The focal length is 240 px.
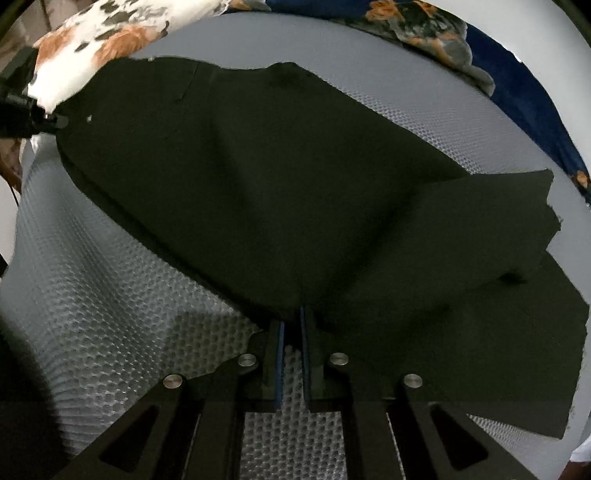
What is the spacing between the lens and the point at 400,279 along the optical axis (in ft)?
0.39

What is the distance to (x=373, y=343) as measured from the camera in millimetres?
113

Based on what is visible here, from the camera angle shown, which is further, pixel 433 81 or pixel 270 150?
pixel 433 81

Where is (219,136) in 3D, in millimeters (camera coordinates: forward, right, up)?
(163, -57, 78)

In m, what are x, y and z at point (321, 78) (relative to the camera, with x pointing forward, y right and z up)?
(0.240, 0.031, 0.193)

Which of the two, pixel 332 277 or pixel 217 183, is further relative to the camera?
pixel 217 183

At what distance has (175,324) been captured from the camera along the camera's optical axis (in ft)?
0.41

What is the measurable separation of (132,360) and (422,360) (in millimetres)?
165

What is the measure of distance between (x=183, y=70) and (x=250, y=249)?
256mm

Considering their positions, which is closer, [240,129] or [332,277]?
[332,277]

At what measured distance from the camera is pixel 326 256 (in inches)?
5.30

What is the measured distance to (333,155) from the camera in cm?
16.6

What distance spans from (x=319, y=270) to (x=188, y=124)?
16.2 cm

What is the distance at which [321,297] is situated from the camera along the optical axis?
125 mm

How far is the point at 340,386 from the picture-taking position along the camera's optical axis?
0.07m

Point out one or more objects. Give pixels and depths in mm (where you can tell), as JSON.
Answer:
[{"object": "white floral pillow", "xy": [111, 37]}, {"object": "dark blue printed cloth", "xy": [431, 25]}, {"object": "grey honeycomb-textured mat", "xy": [111, 299], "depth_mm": 119}]

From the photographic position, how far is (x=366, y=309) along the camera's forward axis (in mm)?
117

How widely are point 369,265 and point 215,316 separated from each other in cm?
9.1
